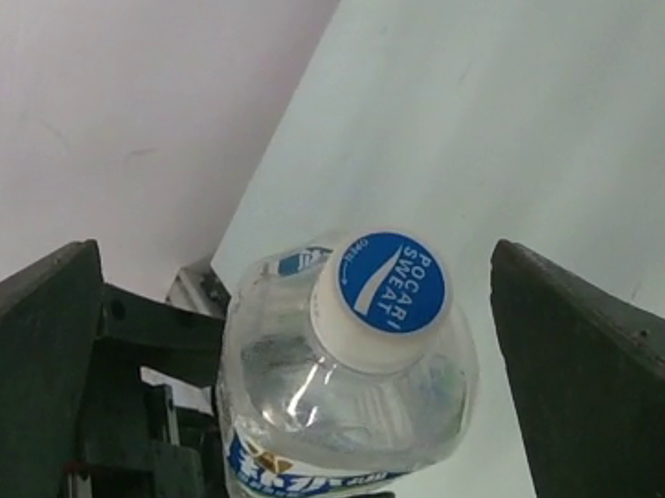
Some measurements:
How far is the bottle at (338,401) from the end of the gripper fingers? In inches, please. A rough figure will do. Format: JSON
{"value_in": 2}

